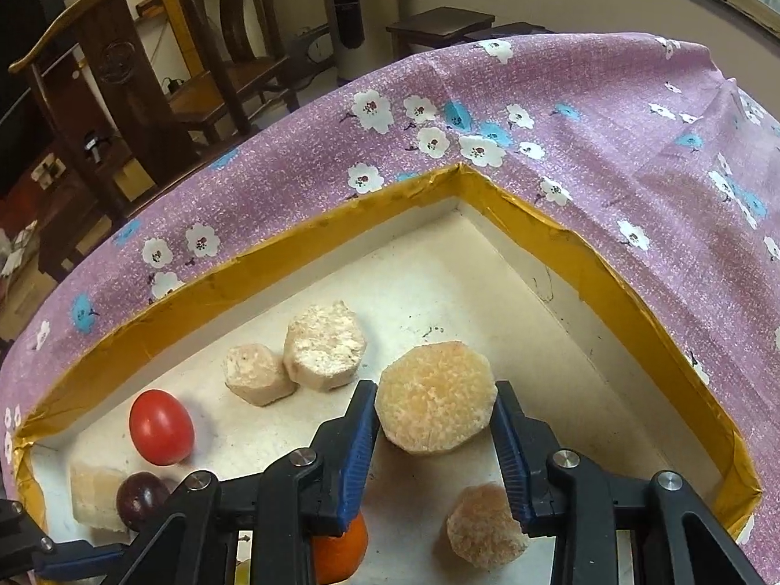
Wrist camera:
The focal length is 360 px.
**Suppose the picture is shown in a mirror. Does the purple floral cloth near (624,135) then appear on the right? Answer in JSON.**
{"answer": "no"}

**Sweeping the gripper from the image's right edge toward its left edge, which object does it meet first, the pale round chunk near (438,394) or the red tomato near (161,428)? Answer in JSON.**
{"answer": "the pale round chunk"}

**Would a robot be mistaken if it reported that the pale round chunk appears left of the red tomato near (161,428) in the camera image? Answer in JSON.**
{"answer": "yes"}

